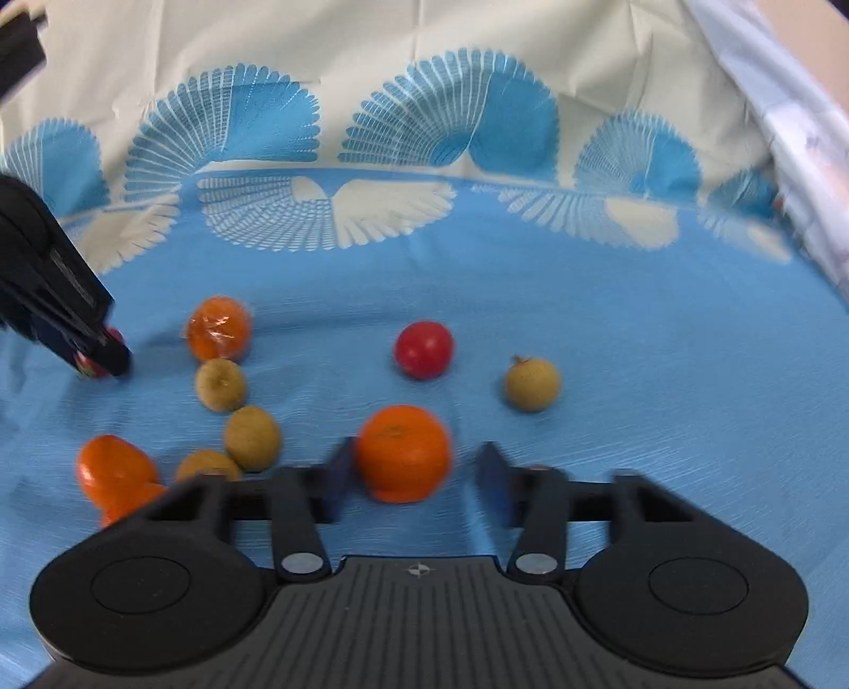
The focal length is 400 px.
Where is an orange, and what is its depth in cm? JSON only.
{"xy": [402, 445], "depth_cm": 12.1}
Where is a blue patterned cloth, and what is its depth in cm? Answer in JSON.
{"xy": [696, 345], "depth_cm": 22.7}
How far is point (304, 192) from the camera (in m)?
0.373
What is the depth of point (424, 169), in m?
0.398
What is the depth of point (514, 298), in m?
0.254
